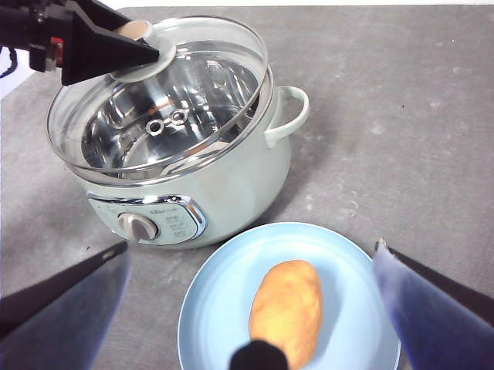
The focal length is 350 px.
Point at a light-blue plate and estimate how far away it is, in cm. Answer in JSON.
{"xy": [225, 309], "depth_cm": 35.4}
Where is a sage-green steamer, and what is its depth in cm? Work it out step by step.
Position in the image: (232, 173)
Edge pixels: (91, 207), (269, 64)
Span in the image = sqrt((269 - 91)^2 + (207 - 64)^2) = 228 px
Real span ≈ 23.0 cm
Depth = focal length * real span / span in the image = 350 * 23.0 / 228 = 35.3 cm
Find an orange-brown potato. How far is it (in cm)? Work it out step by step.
Position in the image: (285, 309)
Edge pixels: (278, 348), (299, 259)
Span in the image = sqrt((299 - 278)^2 + (348 - 259)^2) = 91 px
Real span ≈ 7.7 cm
Depth = focal length * real span / span in the image = 350 * 7.7 / 91 = 29.6 cm
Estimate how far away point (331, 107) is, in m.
0.517
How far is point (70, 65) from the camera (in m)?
0.318
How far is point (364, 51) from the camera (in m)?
0.584
